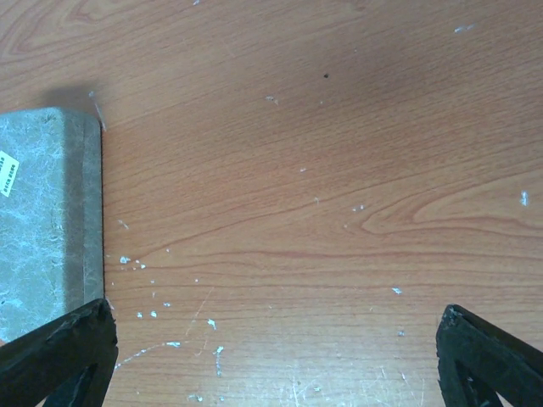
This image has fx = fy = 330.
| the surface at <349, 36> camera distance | 182 millimetres. |
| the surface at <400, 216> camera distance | 175 millimetres. |
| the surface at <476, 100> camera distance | 163 millimetres. |
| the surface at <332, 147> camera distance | 186 millimetres. |
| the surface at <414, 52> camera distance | 171 millimetres. |
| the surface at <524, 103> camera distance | 156 millimetres. |
